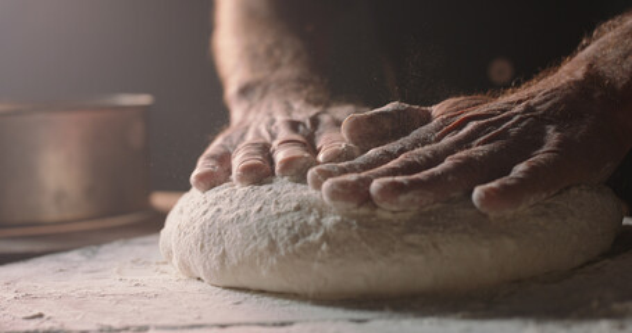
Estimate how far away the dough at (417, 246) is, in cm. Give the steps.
Opposite edges: (159, 234), (610, 246)
True span ≈ 26.0 cm
Span in the image = √((610 - 159)² + (246 - 234)²) = 451 px
Focal length ≈ 1030 px
Depth = focal length × true span / span in the image = 1030 × 26.0 / 451 = 59.4 cm
